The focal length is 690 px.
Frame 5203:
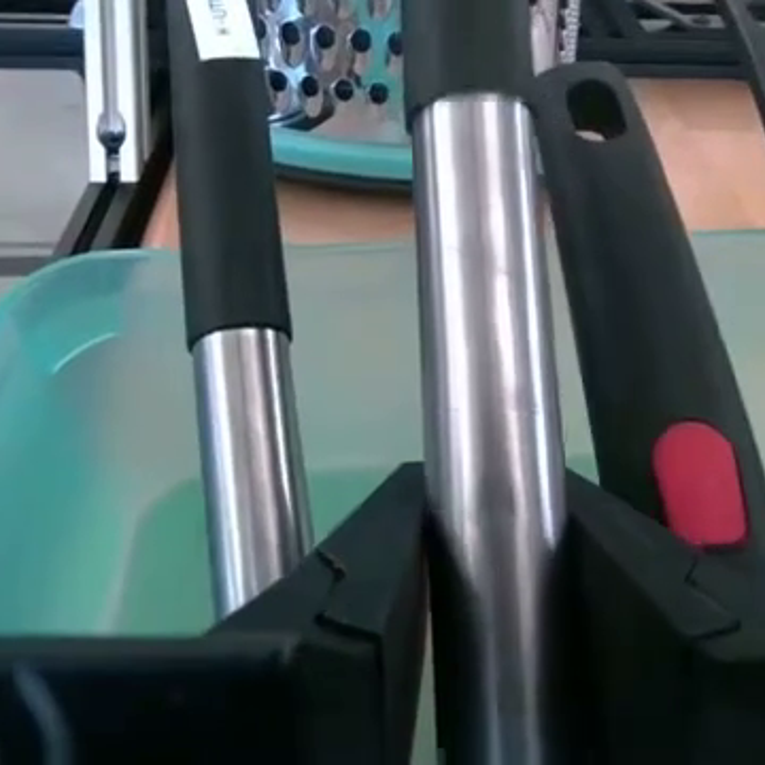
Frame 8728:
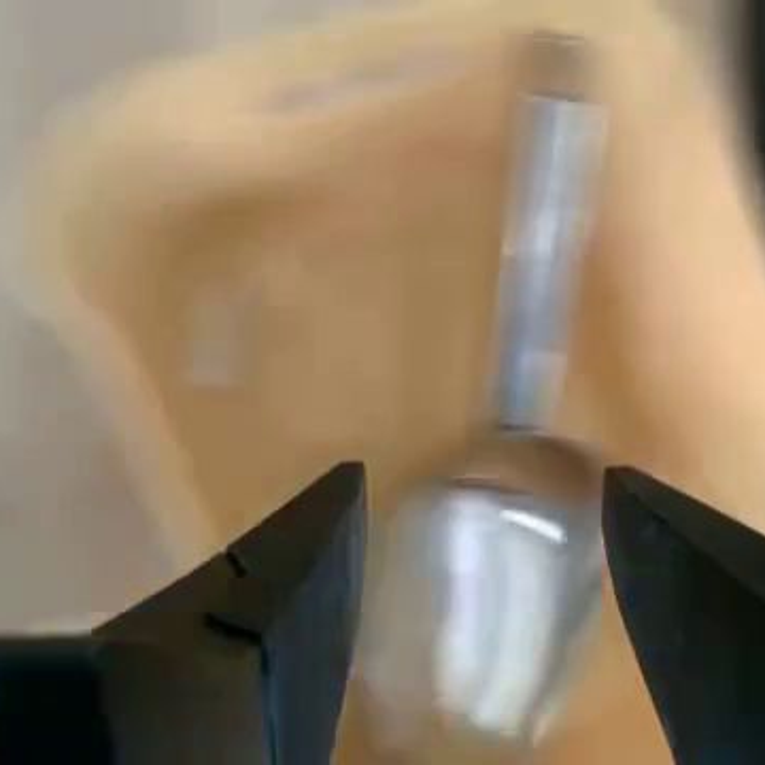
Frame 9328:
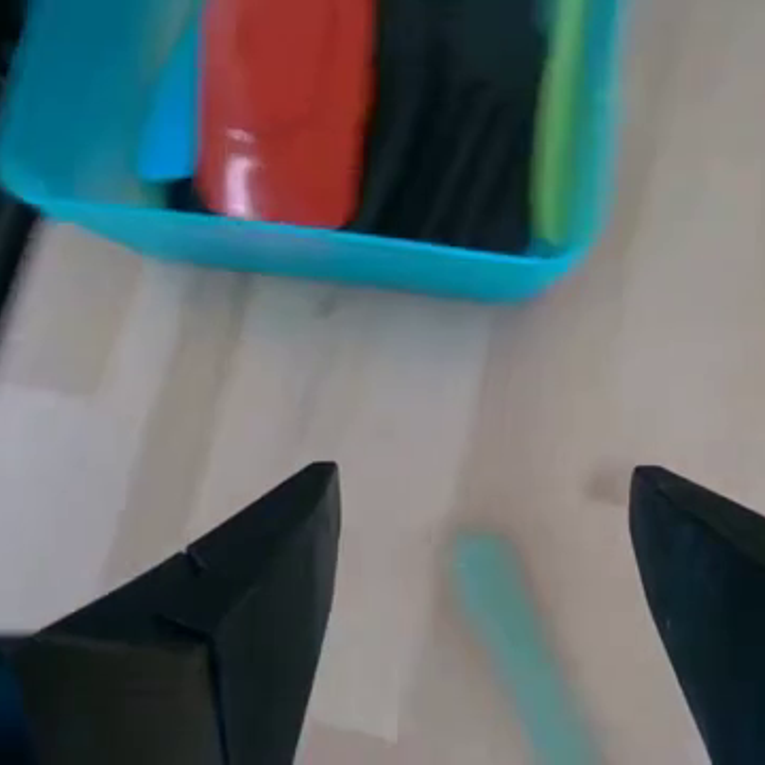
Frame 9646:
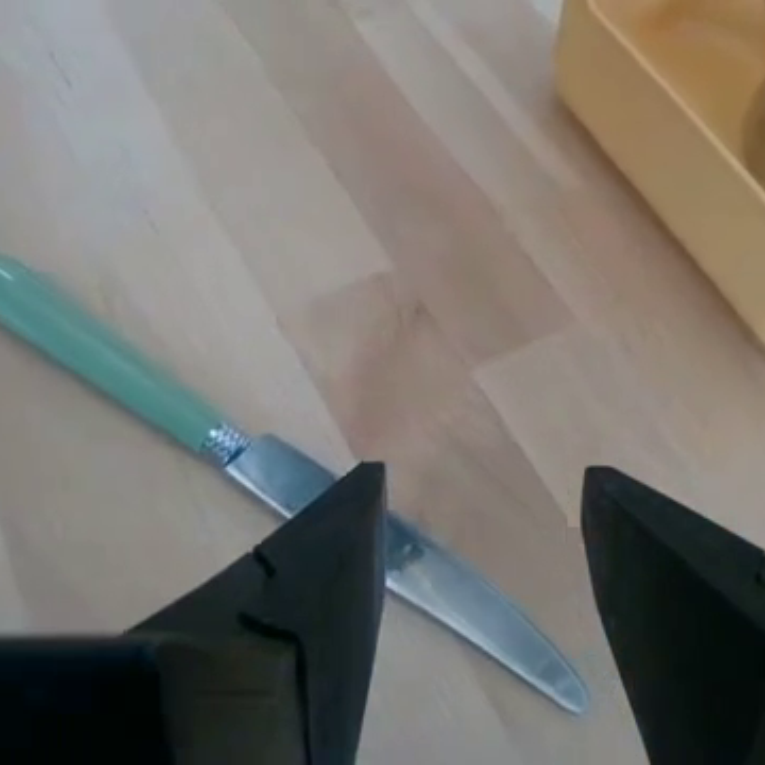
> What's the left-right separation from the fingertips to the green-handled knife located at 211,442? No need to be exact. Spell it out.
left: seventy-three millimetres
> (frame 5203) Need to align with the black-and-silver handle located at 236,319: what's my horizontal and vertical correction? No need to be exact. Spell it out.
left: forty-three millimetres / up: twenty-four millimetres
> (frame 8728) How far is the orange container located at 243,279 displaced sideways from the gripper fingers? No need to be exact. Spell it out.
left: sixty-three millimetres
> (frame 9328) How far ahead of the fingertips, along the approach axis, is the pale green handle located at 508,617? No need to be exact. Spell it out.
one hundred millimetres
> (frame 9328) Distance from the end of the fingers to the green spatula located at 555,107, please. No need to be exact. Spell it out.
one hundred fifty-six millimetres
